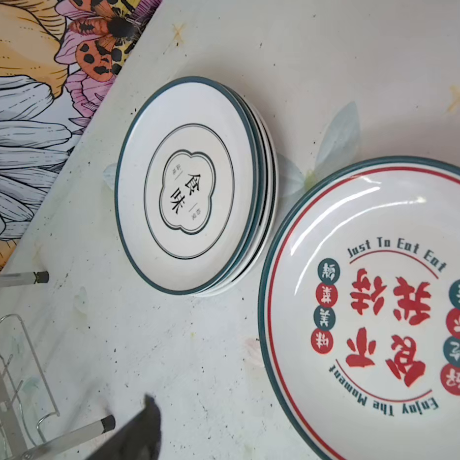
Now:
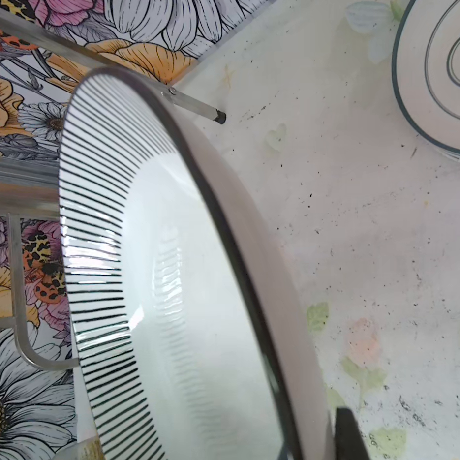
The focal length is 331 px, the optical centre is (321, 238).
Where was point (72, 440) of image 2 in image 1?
out of view
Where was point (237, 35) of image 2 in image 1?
[39, 212]
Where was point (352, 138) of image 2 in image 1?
[131, 287]
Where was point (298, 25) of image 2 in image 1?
[76, 193]
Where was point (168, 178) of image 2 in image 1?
out of view
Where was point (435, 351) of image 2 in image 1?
out of view
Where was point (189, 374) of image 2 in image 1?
out of view
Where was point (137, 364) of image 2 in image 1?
out of view
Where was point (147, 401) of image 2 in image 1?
out of view
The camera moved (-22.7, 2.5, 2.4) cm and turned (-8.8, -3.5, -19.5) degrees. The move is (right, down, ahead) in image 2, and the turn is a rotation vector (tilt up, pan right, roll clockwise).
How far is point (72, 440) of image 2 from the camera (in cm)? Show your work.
In image 1: out of view, so can't triangulate
Depth by eye ≈ 69.1 cm
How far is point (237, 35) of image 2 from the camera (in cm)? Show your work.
In image 1: (39, 212)
Lens distortion: small, but non-square pixels can throw off triangulation
Depth by eye ≈ 47.6 cm
